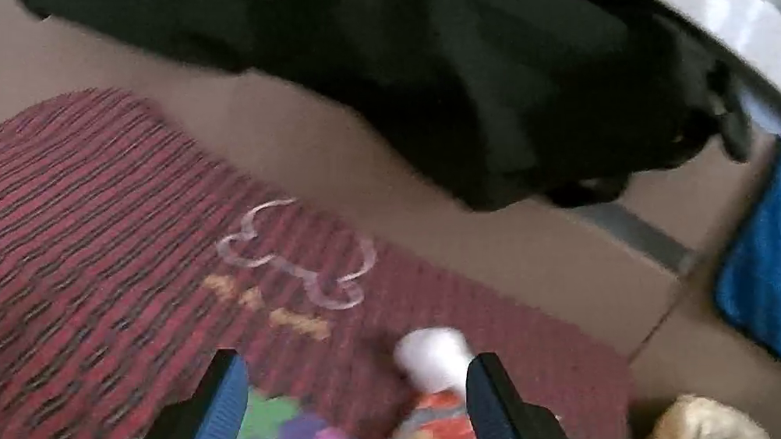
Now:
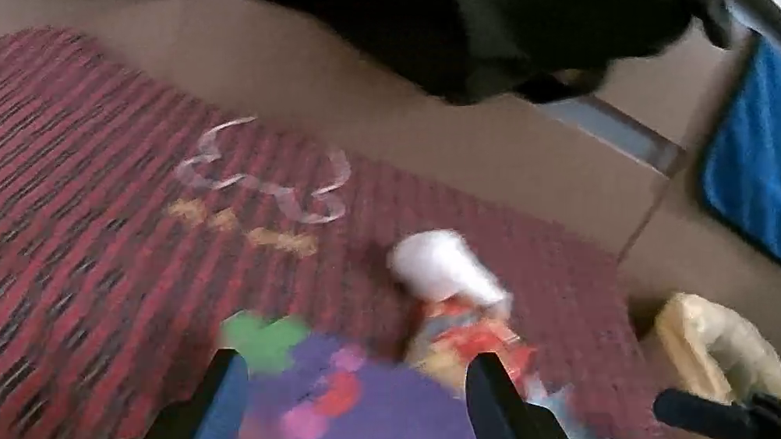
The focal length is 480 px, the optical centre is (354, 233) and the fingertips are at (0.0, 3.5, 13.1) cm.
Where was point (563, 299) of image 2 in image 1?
[563, 395]
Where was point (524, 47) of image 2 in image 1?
[542, 159]
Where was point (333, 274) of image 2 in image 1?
[340, 359]
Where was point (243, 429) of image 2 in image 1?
out of view
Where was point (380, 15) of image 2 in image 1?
[411, 120]
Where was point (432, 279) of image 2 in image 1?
[431, 371]
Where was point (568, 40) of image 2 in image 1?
[589, 150]
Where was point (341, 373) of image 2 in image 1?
out of view
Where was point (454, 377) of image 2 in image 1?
out of view
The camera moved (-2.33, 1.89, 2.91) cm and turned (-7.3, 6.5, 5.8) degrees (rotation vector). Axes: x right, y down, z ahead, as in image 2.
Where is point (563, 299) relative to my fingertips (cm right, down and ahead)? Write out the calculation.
Same point in image 1: (563, 395)
Lens distortion: too large to triangulate
Estimated depth ≈ 32.1 cm
Right of the camera ≈ 15.1 cm
Down from the camera ≈ 4.7 cm
Offset = (right, down, depth) - fingertips = (15.1, 4.7, 32.1) - (0.0, 3.5, 13.1) = (15.1, 1.2, 19.0) cm
Between the fingers? no
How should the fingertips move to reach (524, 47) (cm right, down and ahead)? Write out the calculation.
Same point in image 1: (542, 159)
Lens distortion: too large to triangulate
Estimated depth ≈ 28.2 cm
Right of the camera ≈ 11.0 cm
Down from the camera ≈ -12.1 cm
Offset = (right, down, depth) - fingertips = (11.0, -12.1, 28.2) - (0.0, 3.5, 13.1) = (11.0, -15.6, 15.1) cm
Between the fingers? no
